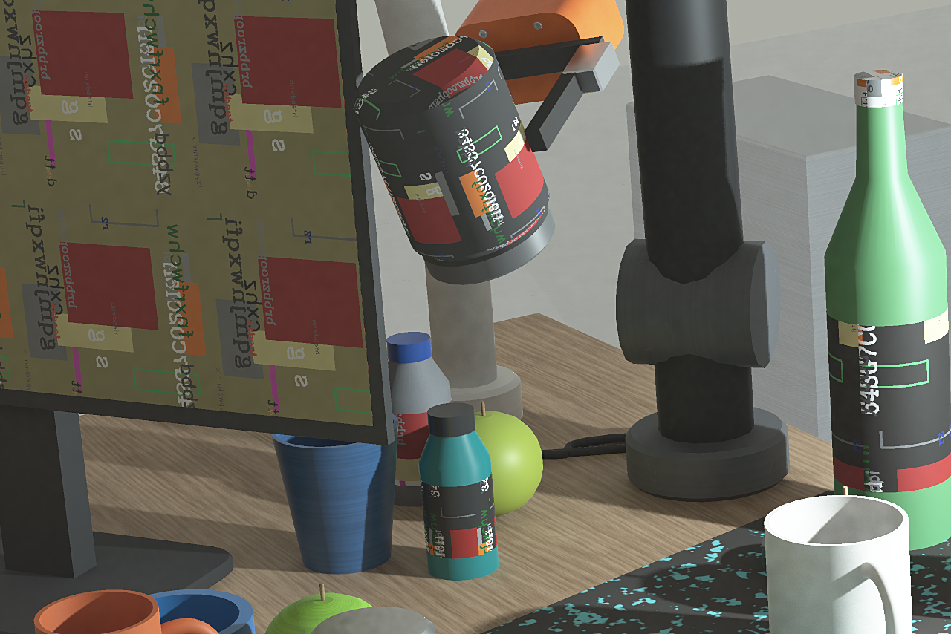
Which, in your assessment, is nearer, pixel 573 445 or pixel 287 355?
pixel 287 355

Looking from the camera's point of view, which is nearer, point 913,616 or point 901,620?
point 901,620

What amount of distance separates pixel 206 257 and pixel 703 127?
14.07 inches

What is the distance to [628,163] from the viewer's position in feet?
19.881

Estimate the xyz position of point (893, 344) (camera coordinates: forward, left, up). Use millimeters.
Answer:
(1860, -260, -17)

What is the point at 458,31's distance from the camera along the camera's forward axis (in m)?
1.651

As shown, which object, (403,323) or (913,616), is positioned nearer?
(913,616)

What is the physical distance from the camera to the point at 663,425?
2.038m

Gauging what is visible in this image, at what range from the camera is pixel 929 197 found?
13.173 ft

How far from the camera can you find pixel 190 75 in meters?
1.766

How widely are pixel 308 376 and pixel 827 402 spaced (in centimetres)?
229.5

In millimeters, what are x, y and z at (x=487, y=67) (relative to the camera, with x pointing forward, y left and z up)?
(1528, -6, 127)

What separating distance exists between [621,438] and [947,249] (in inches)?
78.37

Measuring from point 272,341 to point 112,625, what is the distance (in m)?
0.214

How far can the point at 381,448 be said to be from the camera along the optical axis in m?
1.914

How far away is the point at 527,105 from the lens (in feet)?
21.805

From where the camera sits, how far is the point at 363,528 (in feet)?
6.318
